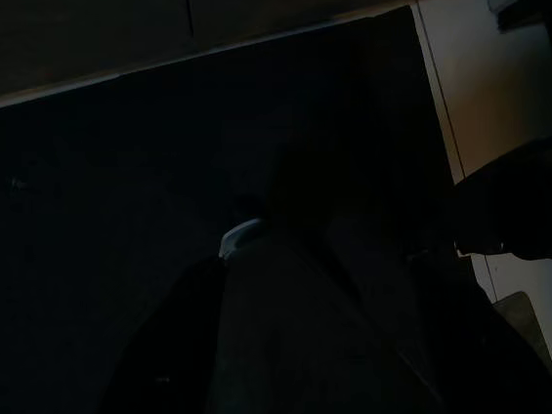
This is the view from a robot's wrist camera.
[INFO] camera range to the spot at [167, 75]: 0.59 m
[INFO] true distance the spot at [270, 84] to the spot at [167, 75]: 0.15 m
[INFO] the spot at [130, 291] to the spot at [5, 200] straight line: 0.22 m
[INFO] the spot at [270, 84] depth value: 0.61 m
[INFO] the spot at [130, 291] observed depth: 0.63 m
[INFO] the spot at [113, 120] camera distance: 0.59 m
